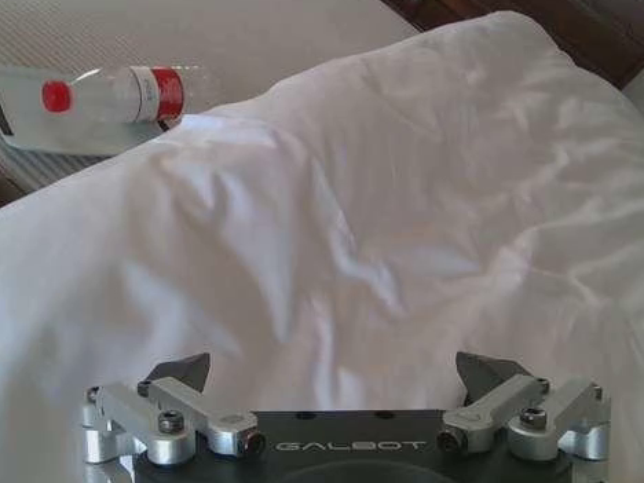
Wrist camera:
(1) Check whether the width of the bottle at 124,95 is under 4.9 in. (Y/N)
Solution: Y
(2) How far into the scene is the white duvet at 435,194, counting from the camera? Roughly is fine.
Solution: Its depth is about 21 in.
